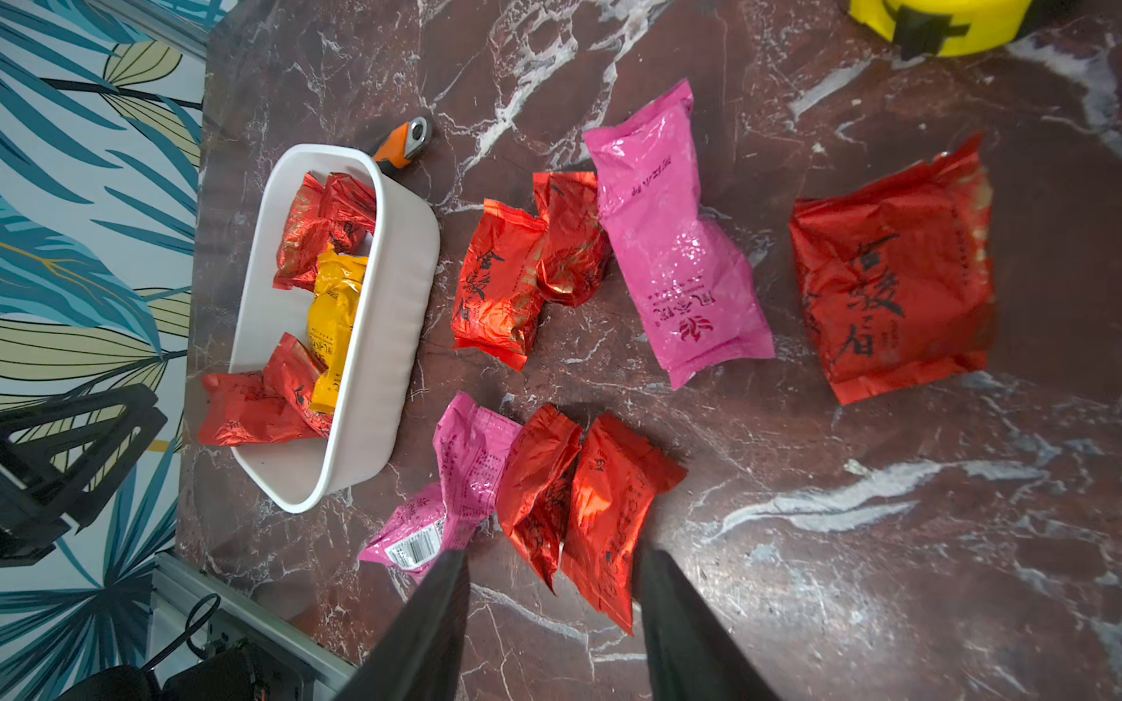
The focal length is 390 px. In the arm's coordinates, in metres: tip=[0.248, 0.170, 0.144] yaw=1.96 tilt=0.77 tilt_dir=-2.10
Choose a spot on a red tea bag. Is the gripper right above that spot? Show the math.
Red tea bag: at (535, 485)
Spot straight below the gripper: (669, 483)
Gap right in the picture ~ -0.063 m
Gap up in the picture ~ -0.004 m
Picture right, in the arm's axes = (cos(yaw), sin(yaw)) = (cos(1.96), sin(1.96)) = (-0.379, 0.925)
Picture up, in the arm's axes = (-sin(yaw), cos(yaw)) = (-0.925, -0.379)
Move = gap right * picture right + gap up * picture up = -0.063 * (-0.379, 0.925) + (-0.004) * (-0.925, -0.379) = (0.028, -0.057) m
Goal = tip + move = (0.248, 0.170) + (0.028, -0.057) = (0.276, 0.113) m
Distance to move = sqrt(0.028**2 + (-0.057)**2) = 0.064 m
Lined up (within 0.02 m)? 0.064 >= 0.02, so no
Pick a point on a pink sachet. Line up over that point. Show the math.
Pink sachet: at (687, 271)
Spot straight below the gripper: (669, 483)
Gap right in the picture ~ 0.015 m
Gap up in the picture ~ 0.091 m
Picture right, in the arm's axes = (cos(yaw), sin(yaw)) = (cos(1.96), sin(1.96)) = (-0.379, 0.925)
Picture up, in the arm's axes = (-sin(yaw), cos(yaw)) = (-0.925, -0.379)
Move = gap right * picture right + gap up * picture up = 0.015 * (-0.379, 0.925) + 0.091 * (-0.925, -0.379) = (-0.090, -0.021) m
Goal = tip + move = (0.248, 0.170) + (-0.090, -0.021) = (0.158, 0.149) m
Distance to move = sqrt((-0.090)**2 + (-0.021)**2) = 0.092 m
Already lined up (within 0.02 m)? 0.092 >= 0.02, so no
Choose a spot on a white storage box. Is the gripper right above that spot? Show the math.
White storage box: at (298, 471)
Spot straight below the gripper: (669, 483)
Gap right in the picture ~ -0.298 m
Gap up in the picture ~ -0.021 m (measured parallel to the ground, though from here the point appears above the landing spot)
Picture right, in the arm's axes = (cos(yaw), sin(yaw)) = (cos(1.96), sin(1.96)) = (-0.379, 0.925)
Picture up, in the arm's axes = (-sin(yaw), cos(yaw)) = (-0.925, -0.379)
Move = gap right * picture right + gap up * picture up = -0.298 * (-0.379, 0.925) + (-0.021) * (-0.925, -0.379) = (0.132, -0.268) m
Goal = tip + move = (0.248, 0.170) + (0.132, -0.268) = (0.380, -0.098) m
Distance to move = sqrt(0.132**2 + (-0.268)**2) = 0.299 m
Lined up (within 0.02 m)? 0.299 >= 0.02, so no
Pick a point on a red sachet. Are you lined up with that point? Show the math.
Red sachet: at (894, 269)
Spot straight below the gripper: (669, 483)
Gap right in the picture ~ 0.089 m
Gap up in the picture ~ 0.085 m
Picture right, in the arm's axes = (cos(yaw), sin(yaw)) = (cos(1.96), sin(1.96)) = (-0.379, 0.925)
Picture up, in the arm's axes = (-sin(yaw), cos(yaw)) = (-0.925, -0.379)
Move = gap right * picture right + gap up * picture up = 0.089 * (-0.379, 0.925) + 0.085 * (-0.925, -0.379) = (-0.112, 0.050) m
Goal = tip + move = (0.248, 0.170) + (-0.112, 0.050) = (0.136, 0.220) m
Distance to move = sqrt((-0.112)**2 + 0.050**2) = 0.123 m
Lined up (within 0.02 m)? 0.123 >= 0.02, so no
